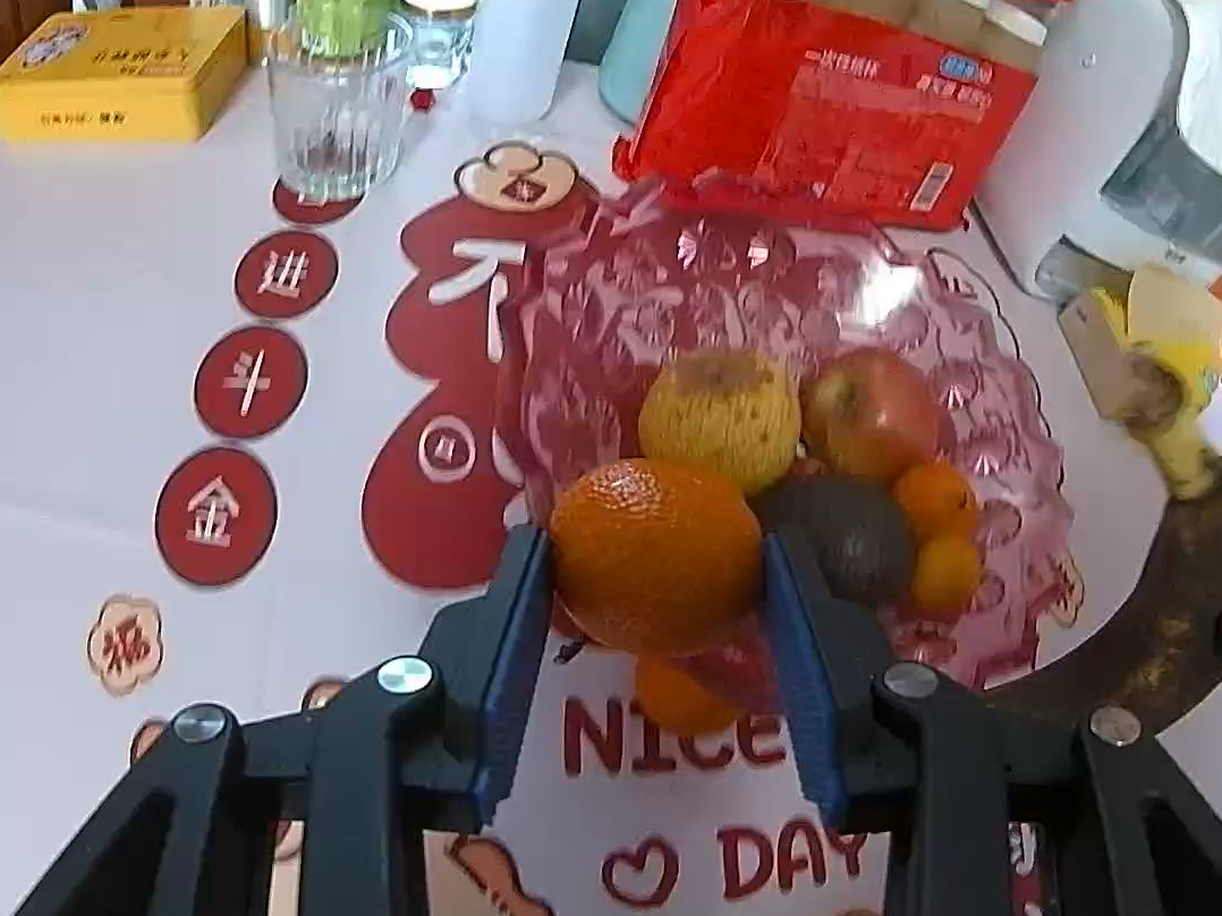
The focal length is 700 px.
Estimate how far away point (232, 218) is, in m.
0.330
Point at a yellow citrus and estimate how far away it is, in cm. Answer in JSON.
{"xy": [721, 418], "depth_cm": 27.0}
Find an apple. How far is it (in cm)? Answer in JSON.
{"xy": [871, 412], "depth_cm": 30.4}
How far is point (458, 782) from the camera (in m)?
0.066
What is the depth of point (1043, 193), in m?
0.462
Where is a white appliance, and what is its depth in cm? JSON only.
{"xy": [1151, 126], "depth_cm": 36.4}
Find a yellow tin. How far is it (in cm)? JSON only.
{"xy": [119, 71], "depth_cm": 30.9}
